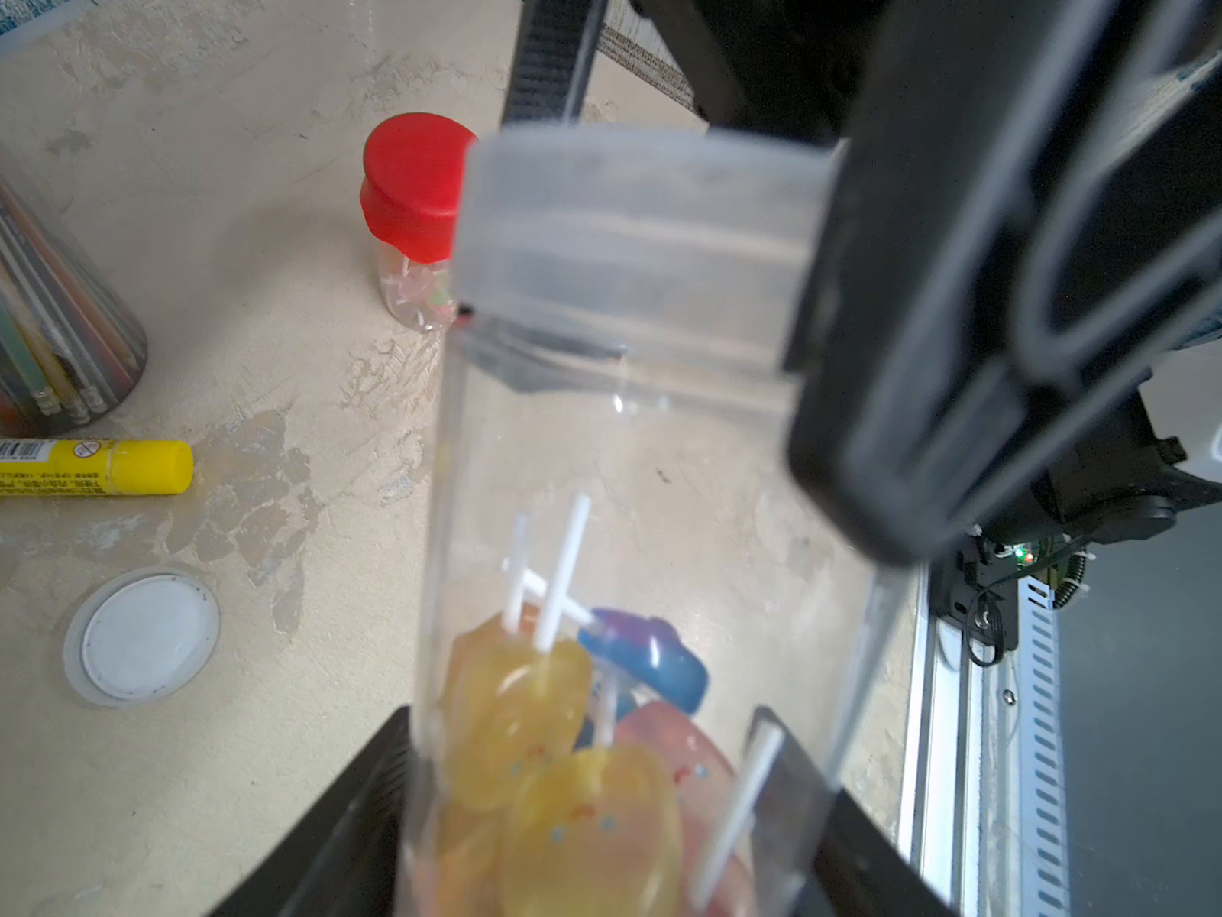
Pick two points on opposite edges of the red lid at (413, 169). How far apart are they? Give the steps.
Physical size ≈ 6.7 cm
Opposite edges: (397, 247), (426, 113)
Apparent size = √((426 − 397)² + (247 − 113)²) = 137 px
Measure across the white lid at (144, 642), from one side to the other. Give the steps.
Physical size ≈ 5.7 cm
Opposite edges: (95, 593), (185, 683)
Apparent size = √((185 − 95)² + (683 − 593)²) = 127 px
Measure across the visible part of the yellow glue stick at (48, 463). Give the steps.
Physical size ≈ 2.4 cm
Opposite edges: (48, 439), (48, 495)
Apparent size = 495 − 439 = 56 px
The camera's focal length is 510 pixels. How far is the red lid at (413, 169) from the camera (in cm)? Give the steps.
Depth = focal length × physical size ÷ apparent size = 510 × 6.7 ÷ 137 = 24.9 cm
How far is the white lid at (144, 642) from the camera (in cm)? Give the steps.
Depth = focal length × physical size ÷ apparent size = 510 × 5.7 ÷ 127 = 22.9 cm
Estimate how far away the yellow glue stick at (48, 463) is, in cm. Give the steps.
Depth = focal length × physical size ÷ apparent size = 510 × 2.4 ÷ 56 = 21.9 cm
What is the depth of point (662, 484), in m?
0.071
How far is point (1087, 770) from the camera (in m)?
0.356
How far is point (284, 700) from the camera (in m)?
0.242
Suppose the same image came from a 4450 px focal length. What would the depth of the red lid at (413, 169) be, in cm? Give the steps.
Depth = focal length × physical size ÷ apparent size = 4450 × 6.7 ÷ 137 = 217.6 cm
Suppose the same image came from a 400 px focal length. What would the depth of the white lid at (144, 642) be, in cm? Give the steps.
Depth = focal length × physical size ÷ apparent size = 400 × 5.7 ÷ 127 = 18.0 cm
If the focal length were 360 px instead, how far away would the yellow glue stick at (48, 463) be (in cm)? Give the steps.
Depth = focal length × physical size ÷ apparent size = 360 × 2.4 ÷ 56 = 15.4 cm
